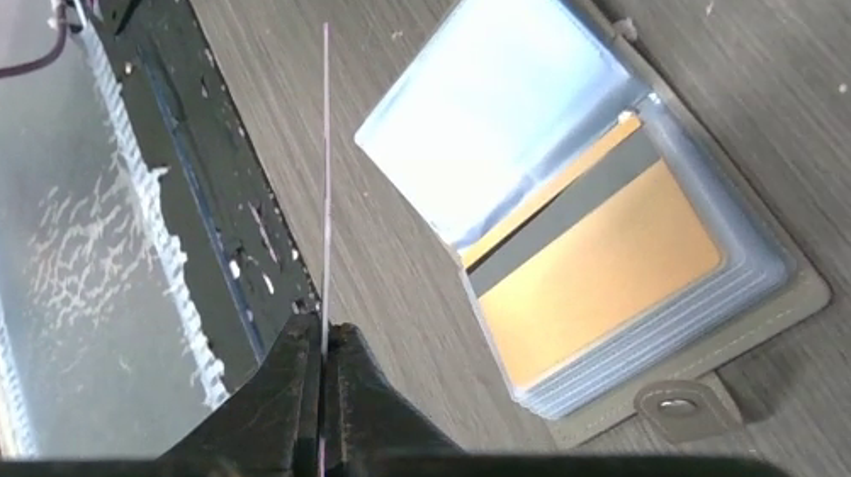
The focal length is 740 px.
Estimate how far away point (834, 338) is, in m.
0.197
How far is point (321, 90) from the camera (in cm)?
35.8
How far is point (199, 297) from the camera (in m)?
0.451
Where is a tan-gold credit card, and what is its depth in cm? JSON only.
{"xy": [610, 248], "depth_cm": 22.7}
